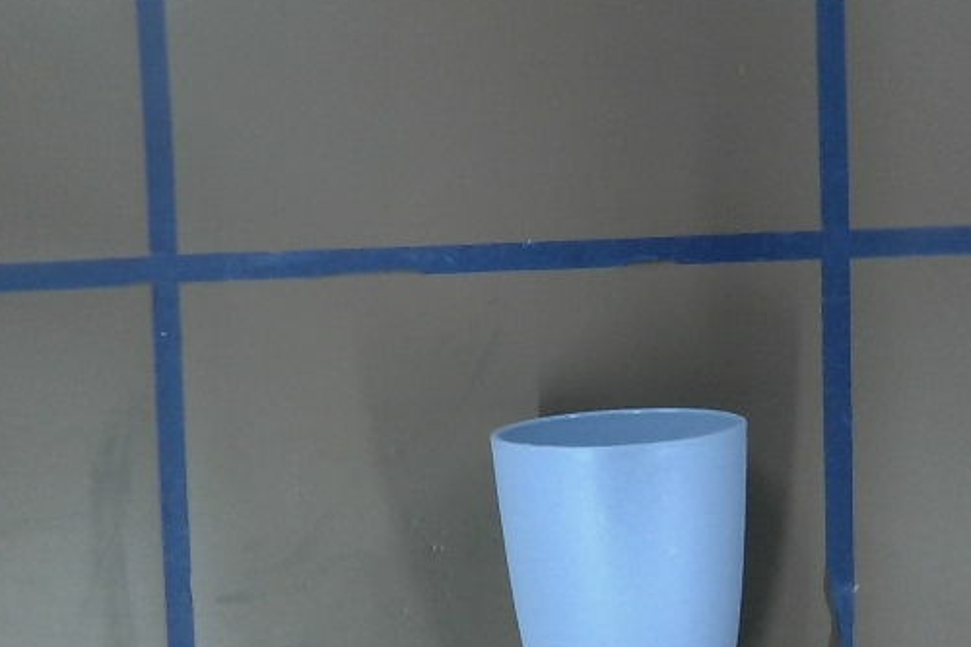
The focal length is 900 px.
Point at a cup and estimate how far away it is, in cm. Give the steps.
Position in the image: (620, 502)
Opposite edges: (513, 594), (740, 594)
Apparent size = 740 − 513 = 227 px
True size ≈ 6.9 cm
Depth = focal length × true size / apparent size = 900 × 6.9 / 227 = 27.4 cm
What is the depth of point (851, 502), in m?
0.32
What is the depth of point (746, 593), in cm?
32.6
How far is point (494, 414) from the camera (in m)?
0.32
